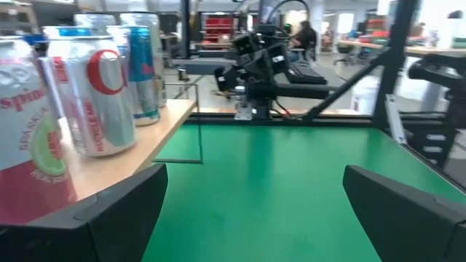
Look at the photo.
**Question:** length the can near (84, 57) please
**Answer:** about 121mm

